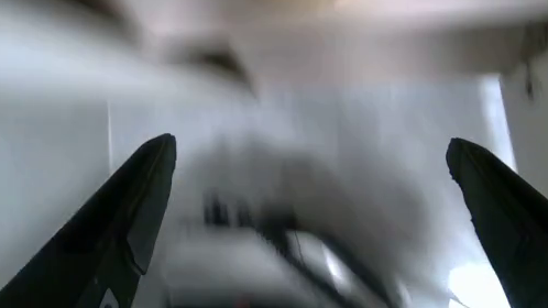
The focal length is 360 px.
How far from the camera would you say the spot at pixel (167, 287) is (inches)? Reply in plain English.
The spot at pixel (167, 287) is at a depth of 22.6 in.
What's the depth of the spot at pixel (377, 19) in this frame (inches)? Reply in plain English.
In camera coordinates, the spot at pixel (377, 19) has a depth of 11.2 in.
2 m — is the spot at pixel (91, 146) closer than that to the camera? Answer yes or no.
Yes.
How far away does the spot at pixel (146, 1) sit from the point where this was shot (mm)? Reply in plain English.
From the viewpoint of this photo, the spot at pixel (146, 1) is 346 mm away.
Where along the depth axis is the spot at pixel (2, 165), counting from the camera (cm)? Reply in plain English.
The camera sees the spot at pixel (2, 165) at a depth of 64.5 cm.
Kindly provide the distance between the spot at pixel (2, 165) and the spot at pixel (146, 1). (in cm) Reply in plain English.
The estimated distance from the spot at pixel (146, 1) to the spot at pixel (2, 165) is 49.2 cm.
